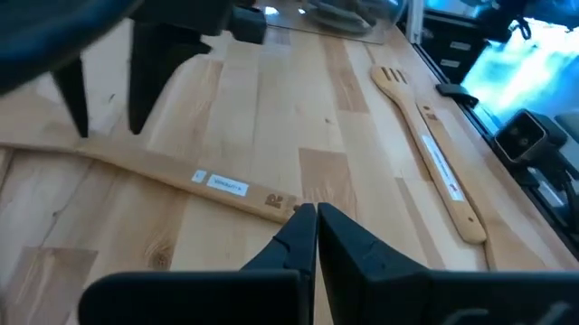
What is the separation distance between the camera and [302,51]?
1.410ft

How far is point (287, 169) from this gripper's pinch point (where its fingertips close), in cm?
14.6

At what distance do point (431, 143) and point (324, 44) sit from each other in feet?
0.809

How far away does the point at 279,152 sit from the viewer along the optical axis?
267 millimetres

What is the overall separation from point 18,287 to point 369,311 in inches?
7.56

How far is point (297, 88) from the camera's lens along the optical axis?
35.1 cm

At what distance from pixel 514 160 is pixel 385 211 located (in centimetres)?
17.7

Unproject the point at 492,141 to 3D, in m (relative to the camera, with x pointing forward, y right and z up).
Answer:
(0.335, 0.232, 0.028)

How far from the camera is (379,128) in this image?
1.066 feet

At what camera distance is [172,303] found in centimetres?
3.6

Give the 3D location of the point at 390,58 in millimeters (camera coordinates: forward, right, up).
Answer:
(472, 160, 174)

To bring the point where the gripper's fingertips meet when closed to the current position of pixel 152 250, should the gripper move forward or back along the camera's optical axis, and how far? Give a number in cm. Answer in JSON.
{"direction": "forward", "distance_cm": 7.3}

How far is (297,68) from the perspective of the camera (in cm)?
38.8

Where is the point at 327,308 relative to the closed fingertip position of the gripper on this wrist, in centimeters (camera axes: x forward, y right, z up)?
(6.8, 1.2, -6.8)

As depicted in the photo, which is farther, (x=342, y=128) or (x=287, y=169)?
(x=342, y=128)

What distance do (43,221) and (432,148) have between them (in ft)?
1.083

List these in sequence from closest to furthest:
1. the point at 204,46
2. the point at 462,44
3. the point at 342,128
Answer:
the point at 204,46, the point at 342,128, the point at 462,44

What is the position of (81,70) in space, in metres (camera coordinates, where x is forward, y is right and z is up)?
(0.156, -0.113, 0.051)

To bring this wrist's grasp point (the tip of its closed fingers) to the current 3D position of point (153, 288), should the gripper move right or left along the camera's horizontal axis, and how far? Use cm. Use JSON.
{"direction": "left", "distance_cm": 2.7}

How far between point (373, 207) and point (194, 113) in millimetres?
187

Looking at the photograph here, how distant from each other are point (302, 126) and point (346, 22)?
0.978 feet

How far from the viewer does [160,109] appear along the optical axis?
278 mm

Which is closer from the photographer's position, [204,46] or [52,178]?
[204,46]

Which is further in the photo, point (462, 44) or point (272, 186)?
point (462, 44)

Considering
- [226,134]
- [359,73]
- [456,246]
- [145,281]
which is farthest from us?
[359,73]

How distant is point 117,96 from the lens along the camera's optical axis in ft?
0.918

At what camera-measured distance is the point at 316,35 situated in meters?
0.482
